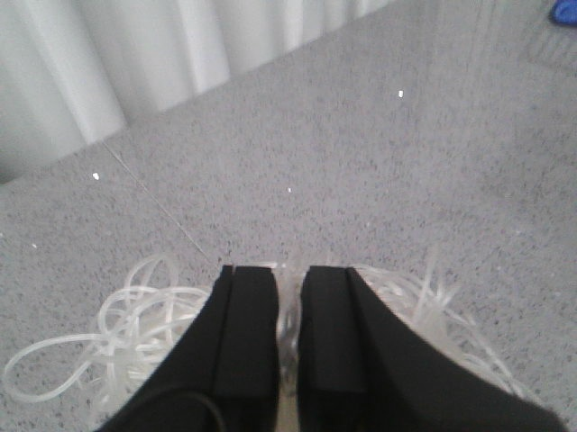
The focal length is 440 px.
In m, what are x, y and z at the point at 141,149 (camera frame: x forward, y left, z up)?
(0.438, 0.146, 0.046)

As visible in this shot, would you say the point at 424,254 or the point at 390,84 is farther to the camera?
the point at 390,84

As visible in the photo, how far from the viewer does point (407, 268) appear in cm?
31.3

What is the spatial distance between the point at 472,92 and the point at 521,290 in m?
0.244

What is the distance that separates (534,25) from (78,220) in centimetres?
57.1

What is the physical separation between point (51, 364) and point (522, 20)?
0.632 metres

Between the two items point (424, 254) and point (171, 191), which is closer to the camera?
point (424, 254)

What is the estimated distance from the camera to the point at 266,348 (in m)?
0.080

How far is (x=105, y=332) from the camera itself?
28.9 centimetres

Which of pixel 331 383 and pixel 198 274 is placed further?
pixel 198 274

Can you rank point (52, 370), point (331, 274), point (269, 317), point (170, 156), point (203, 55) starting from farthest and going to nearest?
point (203, 55), point (170, 156), point (52, 370), point (331, 274), point (269, 317)

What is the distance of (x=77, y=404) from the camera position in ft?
0.862

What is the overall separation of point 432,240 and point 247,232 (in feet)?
0.462

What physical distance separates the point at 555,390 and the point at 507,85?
0.324 m

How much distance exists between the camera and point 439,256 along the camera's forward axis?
319 mm

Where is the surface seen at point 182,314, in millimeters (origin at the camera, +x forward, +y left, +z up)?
(284, 68, -76)

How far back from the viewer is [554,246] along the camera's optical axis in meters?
0.319

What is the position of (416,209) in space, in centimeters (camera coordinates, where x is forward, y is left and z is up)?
(35.4, -10.2, -1.1)

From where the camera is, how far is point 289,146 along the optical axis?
1.389 ft

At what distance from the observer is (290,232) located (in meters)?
0.346

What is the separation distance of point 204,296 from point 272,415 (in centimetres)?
23.6

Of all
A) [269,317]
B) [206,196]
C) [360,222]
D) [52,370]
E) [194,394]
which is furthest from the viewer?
[206,196]

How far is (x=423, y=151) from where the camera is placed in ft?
1.324
